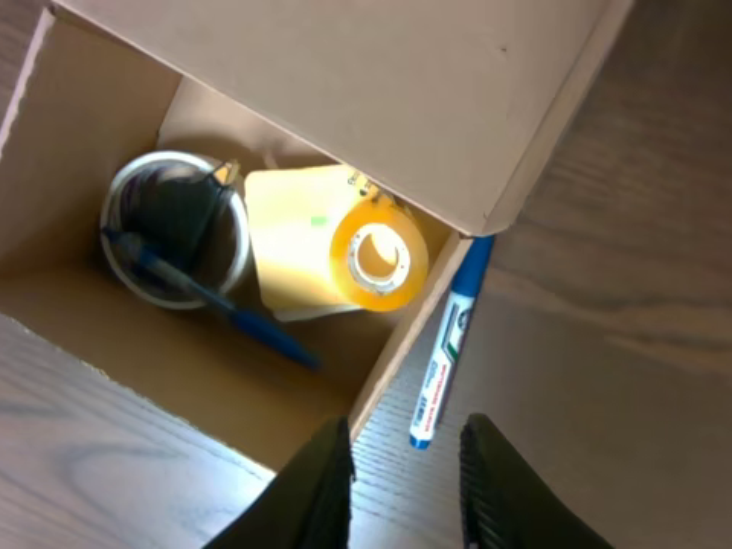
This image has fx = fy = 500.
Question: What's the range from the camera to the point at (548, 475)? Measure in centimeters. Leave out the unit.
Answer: 30.2

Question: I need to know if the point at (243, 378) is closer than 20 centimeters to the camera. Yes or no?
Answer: No.

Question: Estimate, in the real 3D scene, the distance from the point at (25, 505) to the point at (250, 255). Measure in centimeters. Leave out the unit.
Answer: 27.2

